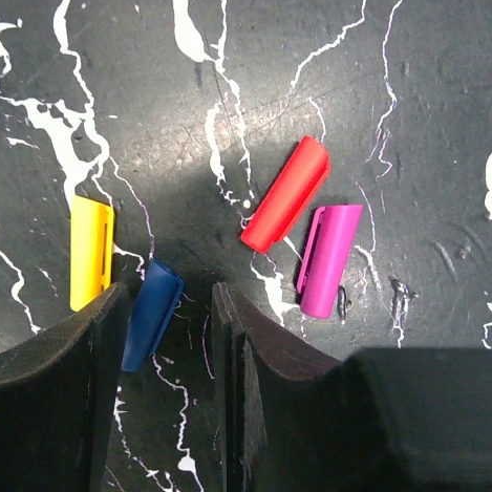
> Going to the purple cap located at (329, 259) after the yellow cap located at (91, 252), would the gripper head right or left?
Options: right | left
right
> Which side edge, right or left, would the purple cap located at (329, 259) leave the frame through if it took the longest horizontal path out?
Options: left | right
left
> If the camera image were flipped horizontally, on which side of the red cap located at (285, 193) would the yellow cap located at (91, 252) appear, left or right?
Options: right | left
right
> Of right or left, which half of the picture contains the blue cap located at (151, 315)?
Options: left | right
left
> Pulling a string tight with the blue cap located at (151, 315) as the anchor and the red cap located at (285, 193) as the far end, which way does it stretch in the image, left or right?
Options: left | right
right
